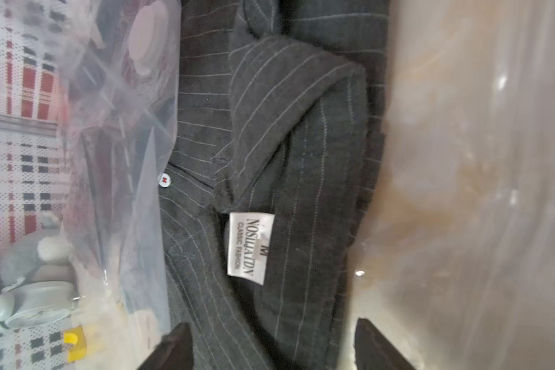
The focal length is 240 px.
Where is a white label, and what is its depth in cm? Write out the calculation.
Location: (246, 248)
Edge pixels: (241, 277), (252, 212)
Span in the image = √((252 - 241)² + (277 - 212)²) = 66 px
Real span ≈ 3.7 cm
Depth = focal length · real span / span in the image = 240 · 3.7 / 66 = 13.5 cm
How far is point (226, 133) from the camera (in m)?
0.165
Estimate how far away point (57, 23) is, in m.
0.525
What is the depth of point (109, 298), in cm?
38.5
